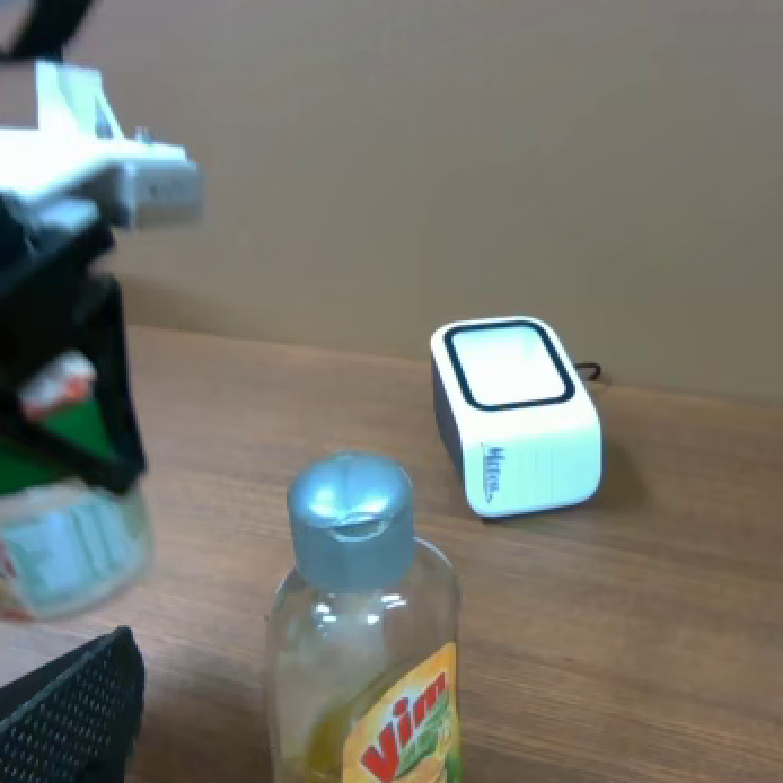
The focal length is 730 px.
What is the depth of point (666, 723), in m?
0.315
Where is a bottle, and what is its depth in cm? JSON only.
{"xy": [364, 605], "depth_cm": 18.2}
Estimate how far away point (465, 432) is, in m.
0.436
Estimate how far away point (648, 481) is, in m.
0.494
